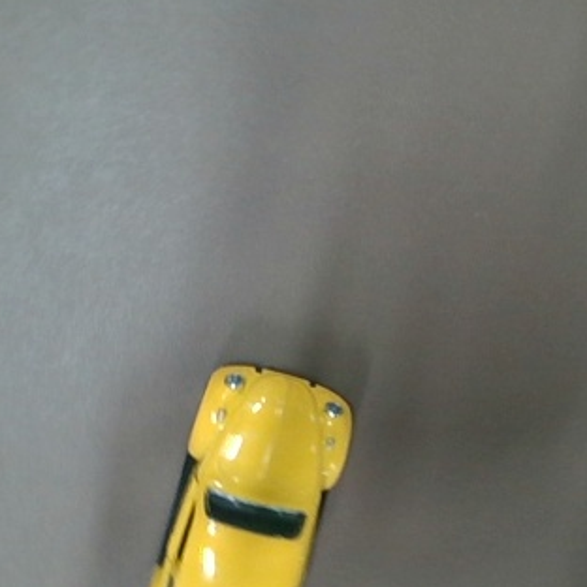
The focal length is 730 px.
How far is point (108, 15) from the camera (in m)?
0.216
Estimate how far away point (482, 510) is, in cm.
24.6
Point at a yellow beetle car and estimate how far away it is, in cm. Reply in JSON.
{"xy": [269, 441], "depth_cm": 21.0}
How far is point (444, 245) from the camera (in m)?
0.234
